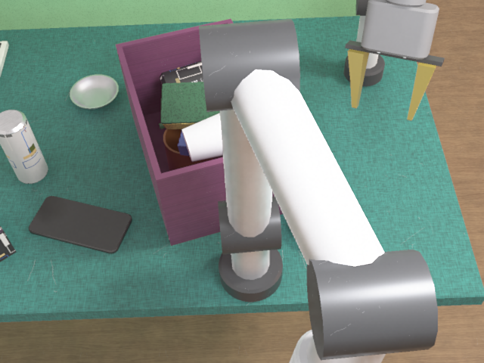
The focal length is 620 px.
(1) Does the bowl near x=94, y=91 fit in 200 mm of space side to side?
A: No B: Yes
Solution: B: Yes
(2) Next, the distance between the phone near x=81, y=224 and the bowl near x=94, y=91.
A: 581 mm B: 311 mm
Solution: B: 311 mm
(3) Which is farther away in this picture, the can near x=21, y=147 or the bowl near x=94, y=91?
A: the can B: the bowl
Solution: B: the bowl
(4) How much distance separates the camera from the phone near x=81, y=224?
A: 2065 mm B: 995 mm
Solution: B: 995 mm
